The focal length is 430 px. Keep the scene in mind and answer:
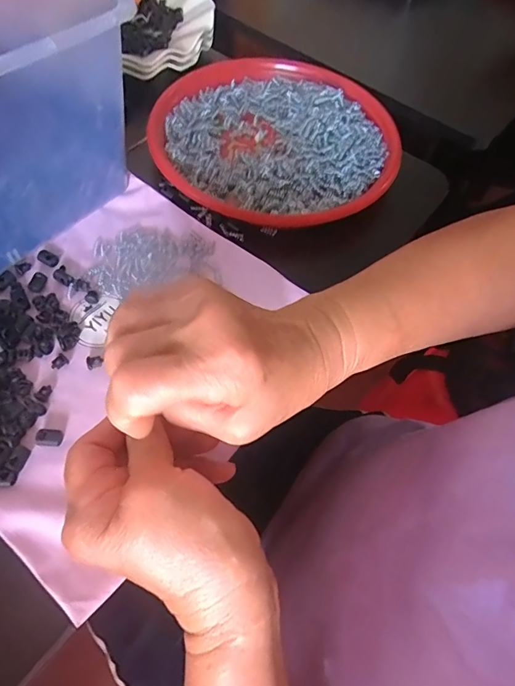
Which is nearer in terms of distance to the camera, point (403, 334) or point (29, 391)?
point (403, 334)

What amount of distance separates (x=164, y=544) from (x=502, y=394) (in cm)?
65.3

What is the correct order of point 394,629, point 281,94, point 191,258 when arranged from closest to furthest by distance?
point 394,629, point 191,258, point 281,94

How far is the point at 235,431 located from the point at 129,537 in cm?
6.5

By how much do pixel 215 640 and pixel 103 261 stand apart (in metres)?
0.279

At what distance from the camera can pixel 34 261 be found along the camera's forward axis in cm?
35.1

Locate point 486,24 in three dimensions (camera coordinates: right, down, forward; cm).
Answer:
(40.8, -56.7, 77.4)

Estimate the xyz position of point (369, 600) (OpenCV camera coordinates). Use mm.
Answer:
(63, 146, 246)

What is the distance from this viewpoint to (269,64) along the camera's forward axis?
474 mm

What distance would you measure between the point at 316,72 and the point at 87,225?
29.0cm

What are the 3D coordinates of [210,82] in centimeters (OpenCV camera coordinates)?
(-5.0, -27.8, 46.4)

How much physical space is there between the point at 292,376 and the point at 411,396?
0.467m

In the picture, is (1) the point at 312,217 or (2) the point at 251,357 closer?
(2) the point at 251,357

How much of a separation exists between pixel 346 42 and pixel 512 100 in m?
0.469

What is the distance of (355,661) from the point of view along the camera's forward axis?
8.87 inches

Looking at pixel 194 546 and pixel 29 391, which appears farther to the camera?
pixel 29 391

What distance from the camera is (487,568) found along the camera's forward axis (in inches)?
7.86

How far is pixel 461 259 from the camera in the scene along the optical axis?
28.7 centimetres

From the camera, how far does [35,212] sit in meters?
0.326

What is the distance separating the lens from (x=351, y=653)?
23.1cm

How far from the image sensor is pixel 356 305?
0.251m

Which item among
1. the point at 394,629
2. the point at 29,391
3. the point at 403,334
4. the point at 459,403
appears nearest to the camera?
the point at 394,629

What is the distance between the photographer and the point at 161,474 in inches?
7.95
